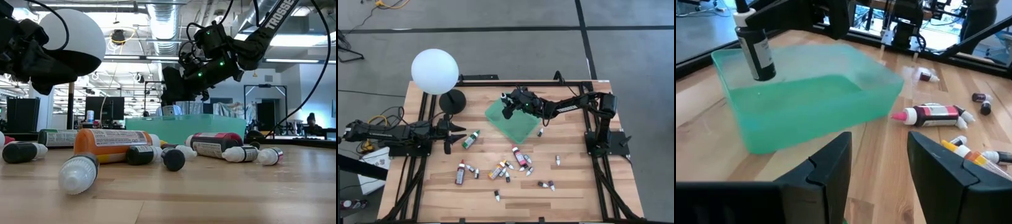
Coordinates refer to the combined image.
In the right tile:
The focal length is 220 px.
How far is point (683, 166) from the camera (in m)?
0.24
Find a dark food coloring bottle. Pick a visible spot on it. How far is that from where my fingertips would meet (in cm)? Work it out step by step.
Where the fingertips would meet: pixel (881, 142), depth ≈ 11.0 cm
Dark food coloring bottle: pixel (755, 42), depth ≈ 28.0 cm
Forward = object depth - fingertip depth = 28.0 - 11.0 = 17.0 cm
Right of the fingertips ≈ -14.6 cm
Down from the fingertips ≈ -9.8 cm
Straight-line distance = √(forward² + right² + down²) = √(17.0² + (-14.6)² + (-9.8)²) = 24.5 cm
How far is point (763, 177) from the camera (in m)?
0.24
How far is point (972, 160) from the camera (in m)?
0.28
